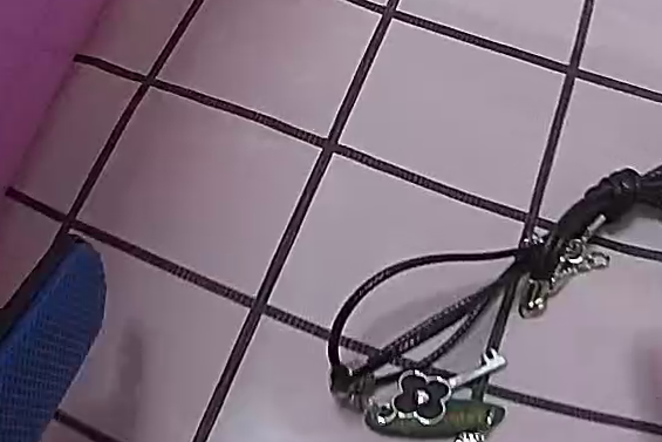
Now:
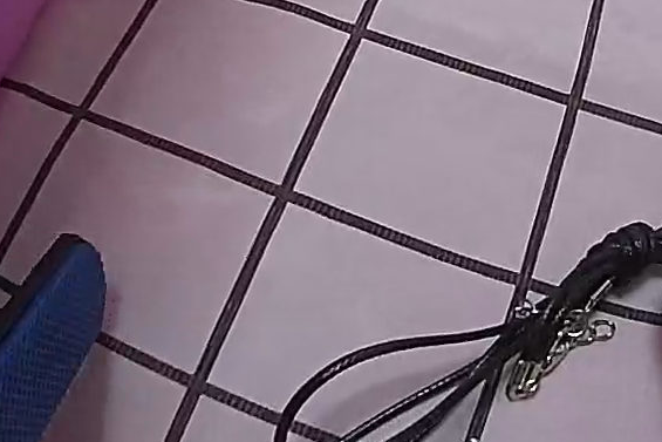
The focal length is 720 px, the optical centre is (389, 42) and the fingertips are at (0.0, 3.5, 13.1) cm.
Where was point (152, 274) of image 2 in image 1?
[218, 213]
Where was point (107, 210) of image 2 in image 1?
[176, 158]
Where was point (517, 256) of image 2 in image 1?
[525, 198]
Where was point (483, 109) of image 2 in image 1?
[494, 77]
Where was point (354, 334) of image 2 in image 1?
[390, 255]
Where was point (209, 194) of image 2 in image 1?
[266, 145]
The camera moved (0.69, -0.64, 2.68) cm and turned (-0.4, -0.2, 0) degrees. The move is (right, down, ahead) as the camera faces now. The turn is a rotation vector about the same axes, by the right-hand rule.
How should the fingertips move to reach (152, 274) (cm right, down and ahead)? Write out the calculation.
Match in image 1: (218, 213)
Lens distortion: too large to triangulate
Depth by eye ≈ 12.2 cm
Right of the camera ≈ -4.3 cm
Down from the camera ≈ 4.3 cm
Offset = (right, down, depth) - fingertips = (-4.3, 4.3, 12.2) - (0.0, 3.5, 13.1) = (-4.3, 0.8, -0.9) cm
If I closed now, would that point be between the fingertips? maybe
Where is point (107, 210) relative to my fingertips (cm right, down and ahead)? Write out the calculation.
Match in image 1: (176, 158)
Lens distortion: too large to triangulate
Depth by eye ≈ 12.9 cm
Right of the camera ≈ -5.5 cm
Down from the camera ≈ 3.3 cm
Offset = (right, down, depth) - fingertips = (-5.5, 3.3, 12.9) - (0.0, 3.5, 13.1) = (-5.5, -0.2, -0.2) cm
If I closed now, would that point be between the fingertips? no
